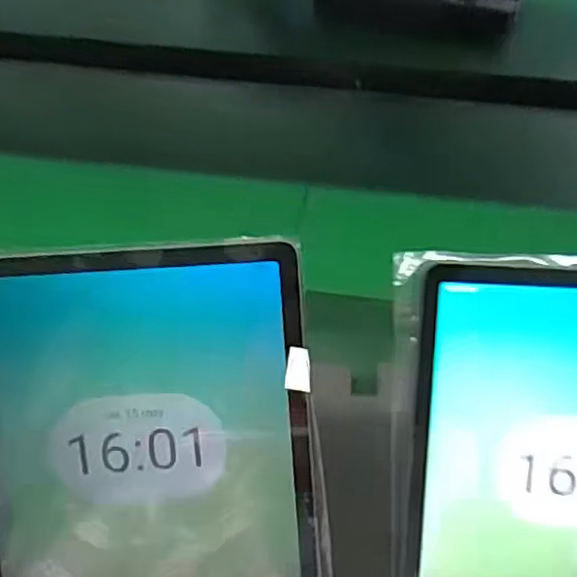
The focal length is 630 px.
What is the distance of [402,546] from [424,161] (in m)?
0.961

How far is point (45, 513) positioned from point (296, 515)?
12.3 centimetres

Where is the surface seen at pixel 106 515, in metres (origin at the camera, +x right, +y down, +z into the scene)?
(-0.088, 0.113, 0.305)

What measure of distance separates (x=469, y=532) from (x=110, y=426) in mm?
180

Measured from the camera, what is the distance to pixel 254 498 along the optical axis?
0.305m

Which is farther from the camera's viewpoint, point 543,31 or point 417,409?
point 543,31

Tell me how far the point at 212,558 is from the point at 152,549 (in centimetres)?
3.0

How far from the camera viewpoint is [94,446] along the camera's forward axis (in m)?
0.303

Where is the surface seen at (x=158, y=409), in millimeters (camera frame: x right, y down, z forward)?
(-61, 60, 302)

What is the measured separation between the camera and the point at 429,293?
28.2cm

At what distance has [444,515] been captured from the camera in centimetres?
29.0

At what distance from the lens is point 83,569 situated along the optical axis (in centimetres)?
30.6

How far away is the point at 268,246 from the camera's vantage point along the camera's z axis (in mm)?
296

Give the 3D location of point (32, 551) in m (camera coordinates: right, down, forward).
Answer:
(-0.125, 0.131, 0.308)

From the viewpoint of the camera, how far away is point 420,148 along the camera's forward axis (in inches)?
45.48

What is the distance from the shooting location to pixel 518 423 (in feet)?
0.928

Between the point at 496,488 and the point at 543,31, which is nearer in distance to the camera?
the point at 496,488

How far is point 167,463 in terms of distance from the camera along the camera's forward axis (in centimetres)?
30.3

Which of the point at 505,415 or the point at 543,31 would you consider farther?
the point at 543,31

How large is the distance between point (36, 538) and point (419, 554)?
188 millimetres

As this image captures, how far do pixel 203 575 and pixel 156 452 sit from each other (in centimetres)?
6.9
